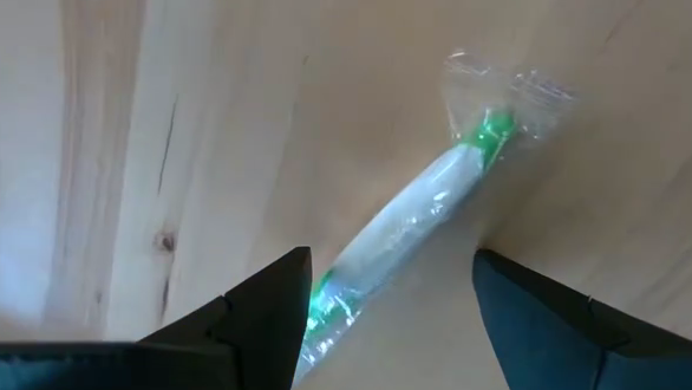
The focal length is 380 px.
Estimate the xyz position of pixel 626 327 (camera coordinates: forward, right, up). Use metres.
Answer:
(0.060, 0.046, -0.022)

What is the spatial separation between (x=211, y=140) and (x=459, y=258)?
0.227 feet

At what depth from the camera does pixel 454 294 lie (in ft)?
0.33

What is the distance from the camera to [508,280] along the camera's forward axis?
0.08m

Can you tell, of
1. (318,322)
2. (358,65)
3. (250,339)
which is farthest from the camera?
(318,322)

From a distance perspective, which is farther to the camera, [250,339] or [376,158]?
[376,158]

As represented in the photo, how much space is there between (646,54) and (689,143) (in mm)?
21

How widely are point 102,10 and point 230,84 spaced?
34mm

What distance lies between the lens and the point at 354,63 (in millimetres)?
84

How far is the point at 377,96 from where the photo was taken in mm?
85

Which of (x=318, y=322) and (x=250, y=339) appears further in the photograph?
(x=318, y=322)

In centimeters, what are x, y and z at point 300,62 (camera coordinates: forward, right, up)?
(8.6, -1.0, 2.9)

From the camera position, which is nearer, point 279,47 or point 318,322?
point 279,47

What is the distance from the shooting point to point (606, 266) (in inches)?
3.47

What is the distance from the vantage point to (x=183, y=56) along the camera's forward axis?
9.0cm

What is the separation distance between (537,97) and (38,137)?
0.13 metres

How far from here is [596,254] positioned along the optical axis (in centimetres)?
8.8

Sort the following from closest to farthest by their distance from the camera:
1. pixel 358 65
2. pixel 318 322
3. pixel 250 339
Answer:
pixel 250 339 < pixel 358 65 < pixel 318 322

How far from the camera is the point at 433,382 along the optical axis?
0.11 m

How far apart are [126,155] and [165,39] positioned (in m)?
0.03

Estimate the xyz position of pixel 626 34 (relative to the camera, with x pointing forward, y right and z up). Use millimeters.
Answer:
(71, 54, 31)

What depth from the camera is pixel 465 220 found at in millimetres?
92
